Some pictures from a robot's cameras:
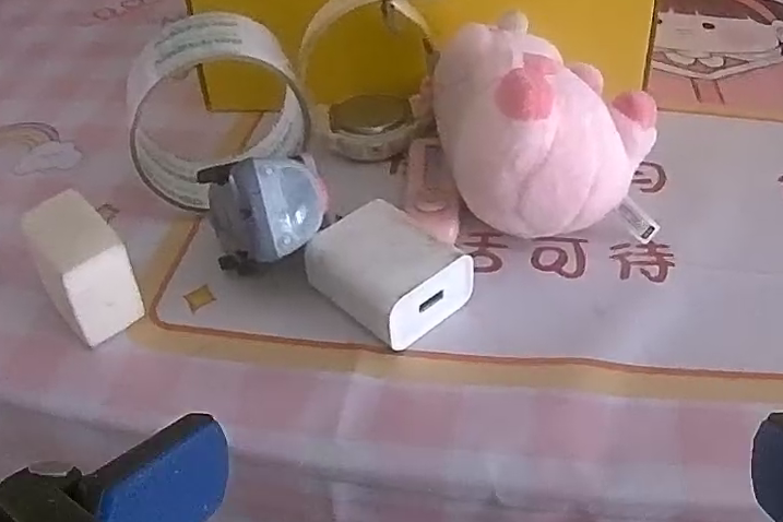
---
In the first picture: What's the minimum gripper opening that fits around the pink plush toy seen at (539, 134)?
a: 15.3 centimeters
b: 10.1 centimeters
b
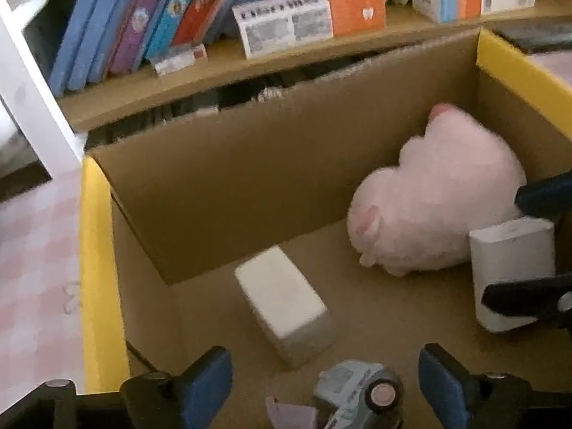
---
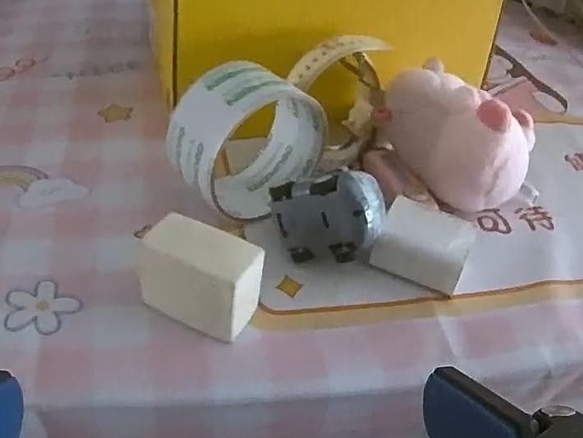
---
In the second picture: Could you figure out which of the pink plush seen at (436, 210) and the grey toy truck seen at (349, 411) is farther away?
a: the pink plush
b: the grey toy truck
a
